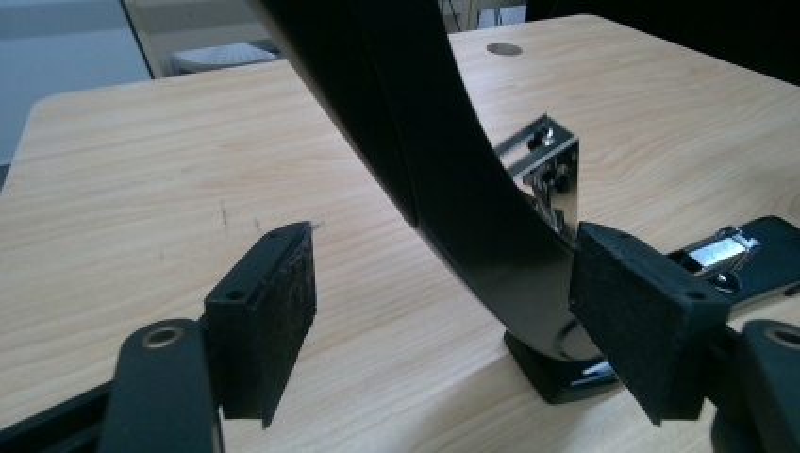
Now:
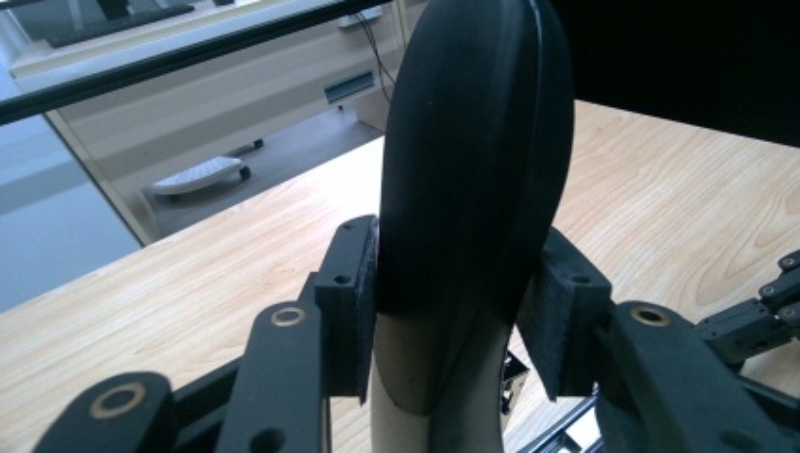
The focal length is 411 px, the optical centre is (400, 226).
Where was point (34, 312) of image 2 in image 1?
[107, 98]
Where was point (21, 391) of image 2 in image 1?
[104, 154]
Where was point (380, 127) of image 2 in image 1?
hidden
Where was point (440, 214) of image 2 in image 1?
moved
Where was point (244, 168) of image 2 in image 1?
hidden
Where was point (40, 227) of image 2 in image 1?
[70, 61]
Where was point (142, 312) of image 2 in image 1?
[222, 118]
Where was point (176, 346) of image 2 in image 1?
[261, 150]
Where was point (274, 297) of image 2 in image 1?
hidden
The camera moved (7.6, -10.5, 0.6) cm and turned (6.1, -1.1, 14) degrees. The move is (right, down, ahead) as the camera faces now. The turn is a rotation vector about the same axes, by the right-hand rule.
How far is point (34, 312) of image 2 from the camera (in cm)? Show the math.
Same point in image 1: (107, 98)
Lens distortion: small
With the camera's turn undone = (107, 98) rotated by (-6.1, 1.1, -14) degrees = (107, 216)
Disparity in y = 216 - 312 = -96 px
Pixels from centre = 216 - 226 = -10 px
Depth = (focal length × move down - pixels from centre × move ahead) / disparity = (411 × (-10.5) - (-10) × 0.6) / (-96) = (-4315.5 - (-6)) / (-96) = -4309.5 / (-96) = 44.9 cm
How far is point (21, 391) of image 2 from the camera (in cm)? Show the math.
Same point in image 1: (104, 154)
Lens distortion: small
With the camera's turn undone = (104, 154) rotated by (-6.1, 1.1, -14) degrees = (114, 270)
Disparity in y = 270 - 391 = -121 px
Pixels from centre = 270 - 226 = 44 px
Depth = (focal length × move down - pixels from centre × move ahead) / disparity = (411 × (-10.5) - 44 × 0.6) / (-121) = (-4315.5 - 26.4) / (-121) = -4341.9 / (-121) = 35.9 cm
